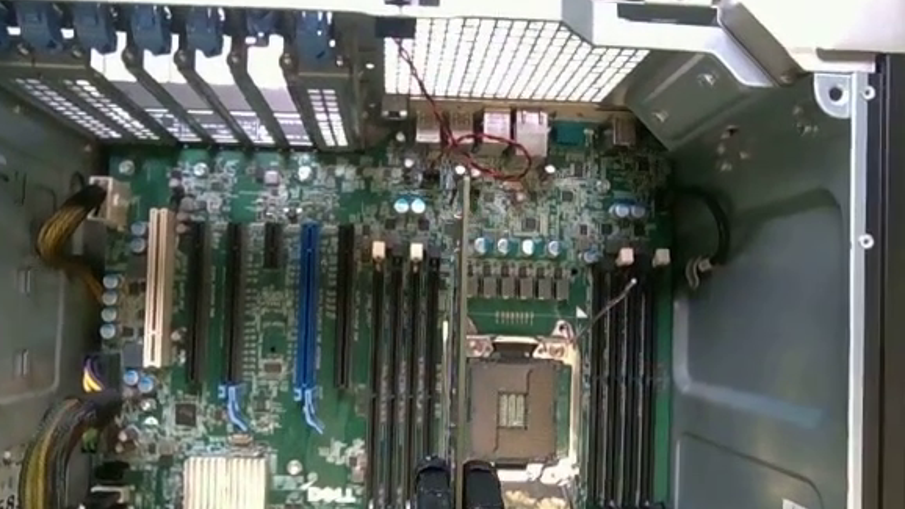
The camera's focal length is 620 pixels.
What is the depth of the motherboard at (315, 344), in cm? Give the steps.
Actual size ≈ 31.5 cm
Endpoints: (99, 356), (667, 327)
Apparent size = √((667 - 99)² + (356 - 327)²) = 569 px
Distance from the camera = focal length · actual size / apparent size = 620 · 31.5 / 569 = 34.3 cm
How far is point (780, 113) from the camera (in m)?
0.238
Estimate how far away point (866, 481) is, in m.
0.202
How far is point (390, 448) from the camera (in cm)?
34.4
